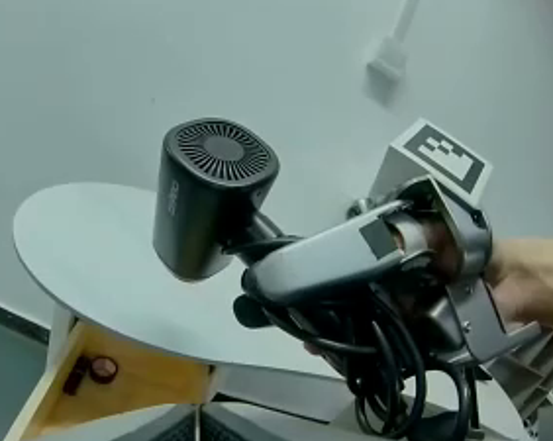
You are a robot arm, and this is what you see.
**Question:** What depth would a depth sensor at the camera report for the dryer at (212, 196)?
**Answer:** About 16.1cm.

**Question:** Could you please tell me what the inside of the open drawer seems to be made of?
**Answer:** Light-coloured wood

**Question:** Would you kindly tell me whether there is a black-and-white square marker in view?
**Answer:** Yes, there is.

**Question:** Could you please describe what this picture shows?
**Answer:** A hand-held gripper device is near a dark hair dryer with a bundled cord, above a pale rounded table with an open drawer beneath it, against a plain light wall.

